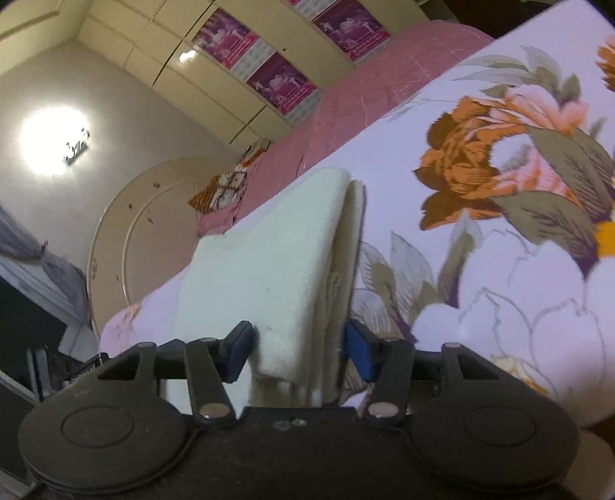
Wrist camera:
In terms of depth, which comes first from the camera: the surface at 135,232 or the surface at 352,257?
the surface at 352,257
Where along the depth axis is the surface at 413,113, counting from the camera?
21 centimetres
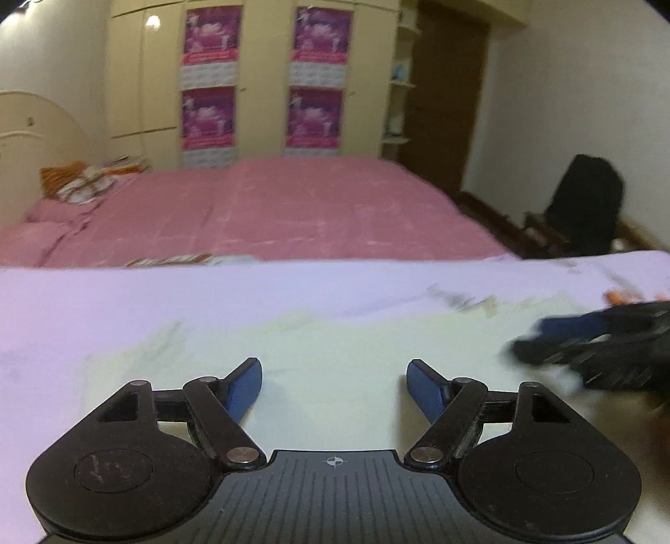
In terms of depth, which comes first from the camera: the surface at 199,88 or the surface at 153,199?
the surface at 153,199
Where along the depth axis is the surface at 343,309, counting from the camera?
19 centimetres
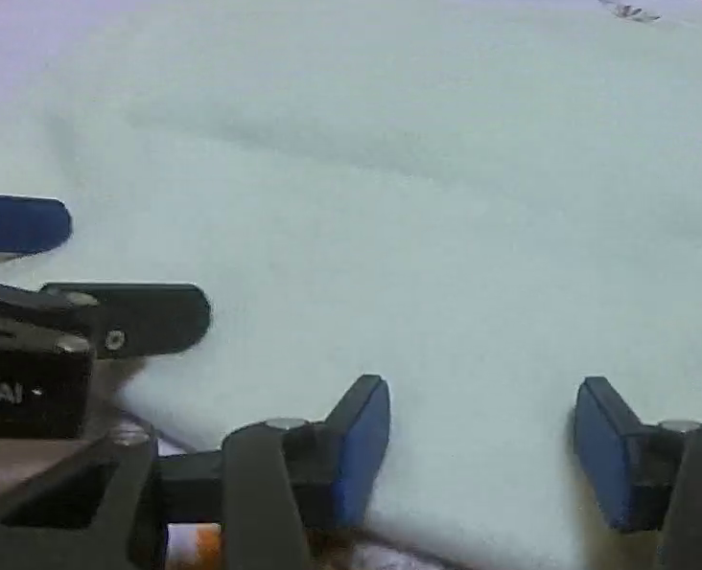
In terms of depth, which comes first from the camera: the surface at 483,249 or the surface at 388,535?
the surface at 388,535
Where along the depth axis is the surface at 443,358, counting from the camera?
15 centimetres
